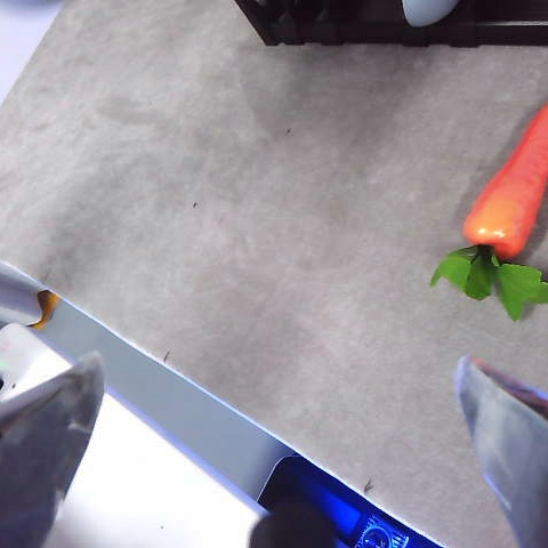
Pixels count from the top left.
Q1. How deep is the carrot near column 515, row 194 relative to the fingertips, in the gripper's pointing direction? Give it in metres. A rough figure will do.
A1. Approx. 0.23 metres.

Q2. My fingers vs the carrot near column 515, row 194: how far apart, left to right? Give it in metres. A rough figure will do.
A2. 0.16 metres to the right.

